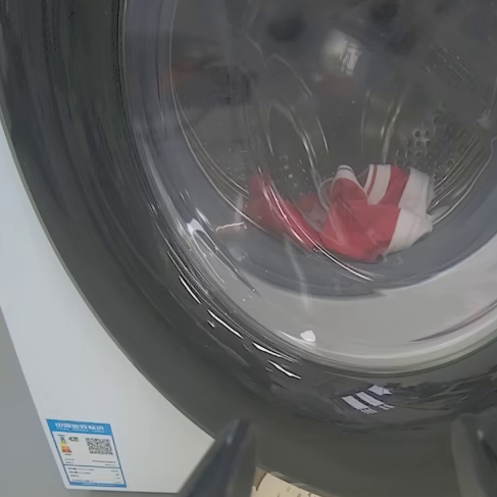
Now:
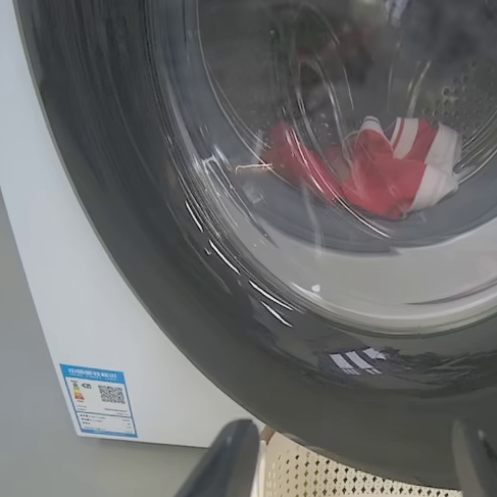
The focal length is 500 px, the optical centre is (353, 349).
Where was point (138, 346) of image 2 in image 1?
[123, 396]
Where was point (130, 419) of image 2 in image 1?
[118, 470]
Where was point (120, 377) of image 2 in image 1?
[108, 428]
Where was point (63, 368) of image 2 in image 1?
[50, 423]
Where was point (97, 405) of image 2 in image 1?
[85, 458]
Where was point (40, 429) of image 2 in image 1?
[27, 483]
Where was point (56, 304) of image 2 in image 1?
[40, 359]
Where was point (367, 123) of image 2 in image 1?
[341, 172]
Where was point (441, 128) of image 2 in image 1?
[412, 172]
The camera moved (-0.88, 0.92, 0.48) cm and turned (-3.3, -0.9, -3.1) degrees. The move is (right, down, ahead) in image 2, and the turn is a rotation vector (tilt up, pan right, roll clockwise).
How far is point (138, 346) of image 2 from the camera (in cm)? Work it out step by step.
Match in image 1: (123, 396)
Lens distortion: small
Without the rotation = (123, 396) rotated by (3.3, 0.9, 3.1) degrees = (132, 355)
Shift in y = 355 - 346 = 9 px, too small to triangulate
Depth: about 51.2 cm
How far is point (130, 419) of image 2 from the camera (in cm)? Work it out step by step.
Match in image 1: (118, 470)
Lens distortion: small
Without the rotation = (118, 470) rotated by (3.3, 0.9, 3.1) degrees = (125, 427)
Shift in y = 427 - 419 = 8 px, too small to triangulate
Depth: about 59.0 cm
